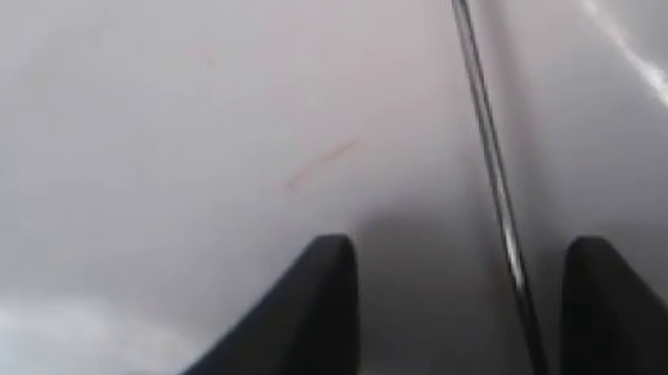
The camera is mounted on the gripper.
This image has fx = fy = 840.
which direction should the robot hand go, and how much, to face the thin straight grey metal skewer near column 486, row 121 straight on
0.3 centimetres right / 1.9 centimetres up
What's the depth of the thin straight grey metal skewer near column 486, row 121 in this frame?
about 13.0 centimetres
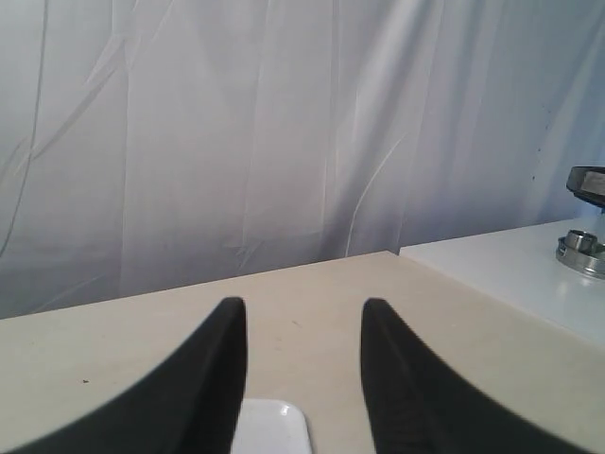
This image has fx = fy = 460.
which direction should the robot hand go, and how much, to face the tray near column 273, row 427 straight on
2.7 centimetres left / 27.0 centimetres down
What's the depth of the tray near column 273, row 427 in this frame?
about 43.0 centimetres
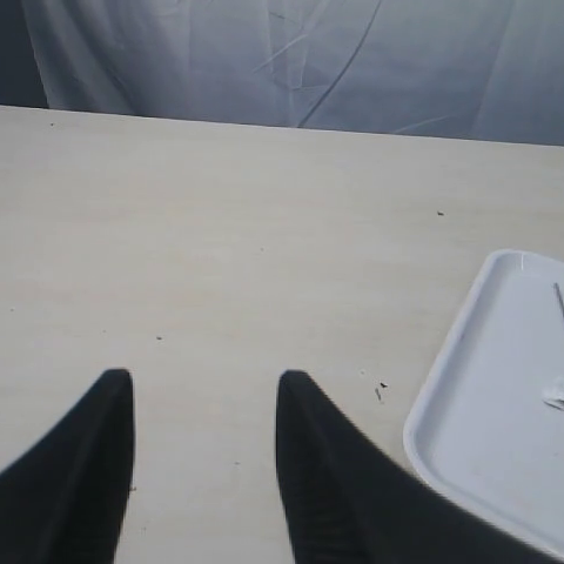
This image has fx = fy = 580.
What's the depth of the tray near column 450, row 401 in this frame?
about 31.9 centimetres
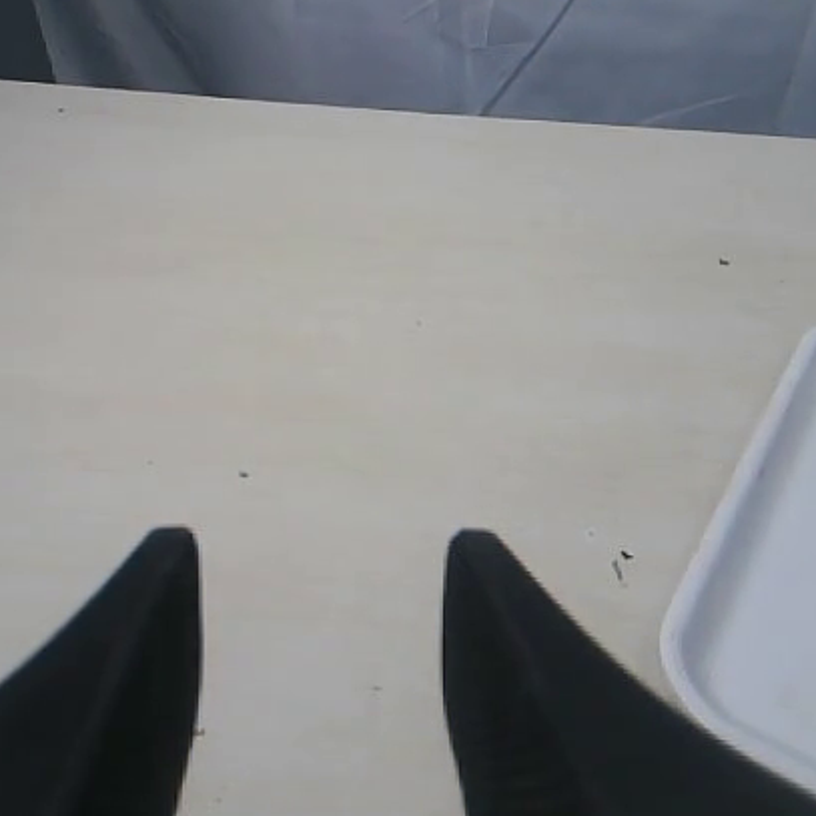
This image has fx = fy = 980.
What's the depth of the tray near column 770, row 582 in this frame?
about 32.1 centimetres
